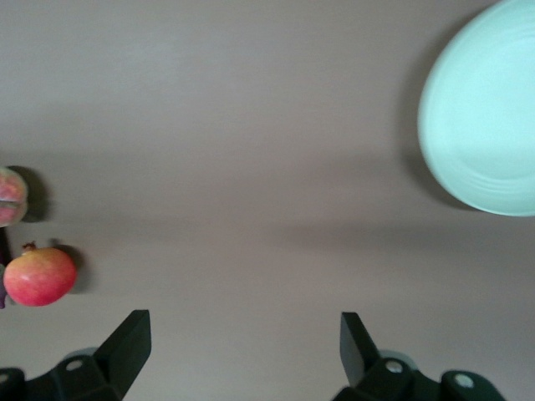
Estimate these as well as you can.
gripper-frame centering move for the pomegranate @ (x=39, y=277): Left 28.3 cm, down 6.7 cm.
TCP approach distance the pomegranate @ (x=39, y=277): 24.5 cm.
